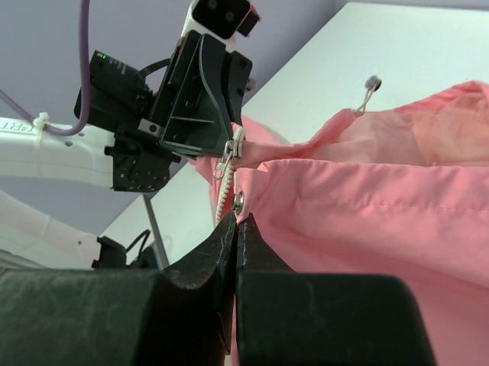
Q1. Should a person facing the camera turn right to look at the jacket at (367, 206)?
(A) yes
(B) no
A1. B

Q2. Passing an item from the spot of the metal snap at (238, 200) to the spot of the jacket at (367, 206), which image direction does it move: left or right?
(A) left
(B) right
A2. B

